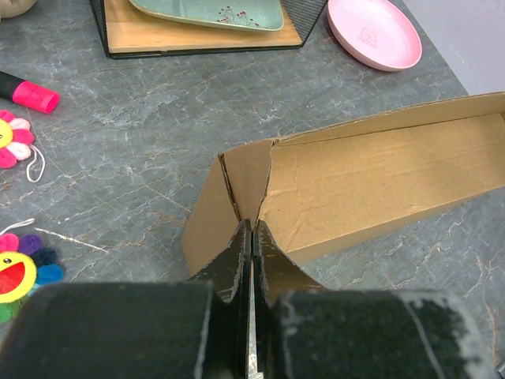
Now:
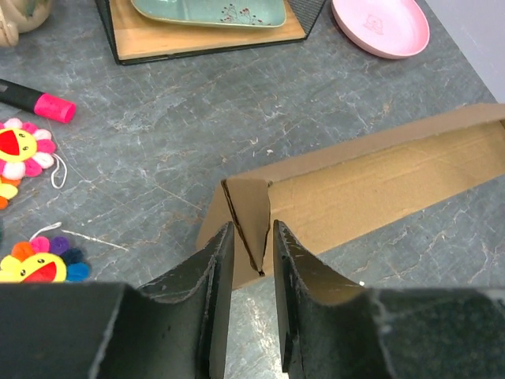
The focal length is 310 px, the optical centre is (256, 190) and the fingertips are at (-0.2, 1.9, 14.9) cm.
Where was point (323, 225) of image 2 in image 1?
[327, 213]
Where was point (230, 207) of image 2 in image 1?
[226, 183]
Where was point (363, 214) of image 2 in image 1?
[370, 206]
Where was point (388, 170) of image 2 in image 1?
[396, 165]
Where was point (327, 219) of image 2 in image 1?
[332, 207]
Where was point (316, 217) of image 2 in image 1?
[319, 203]
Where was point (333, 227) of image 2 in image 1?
[337, 216]
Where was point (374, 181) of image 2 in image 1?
[382, 174]
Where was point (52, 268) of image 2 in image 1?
[20, 269]
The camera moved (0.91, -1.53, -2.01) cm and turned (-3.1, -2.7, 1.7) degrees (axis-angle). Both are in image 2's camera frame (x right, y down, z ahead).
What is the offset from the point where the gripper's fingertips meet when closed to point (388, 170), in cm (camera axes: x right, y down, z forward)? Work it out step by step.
Same point in image 1: (396, 165)
Lens distortion: small
Without the rotation = (396, 165) rotated by (3.1, 2.7, -1.7) degrees = (414, 143)
Shift in y = 143 − 170 = -27 px
Pixels from centre = 143 − 190 = -47 px
Depth = (focal length × move down − pixels from centre × move ahead) ÷ shift = (310 × (-1.53) − (-47) × (-2.01)) ÷ (-27) = (-474.3 − 94.47) ÷ (-27) = -568.77 ÷ (-27) = 21.1 cm
Right of the camera = (x − centre x) × depth ÷ focal length = (388 − 256) × 21.1 ÷ 310 = 9.0 cm
Down from the camera = (y − centre y) × depth ÷ focal length = (170 − 190) × 21.1 ÷ 310 = -1.4 cm
Offset = (right, down, depth) − fingertips = (9.0, -1.4, 21.1) − (-0.2, 1.9, 14.9) = (9.2, -3.3, 6.2) cm
Is that point where the fingertips would close? no
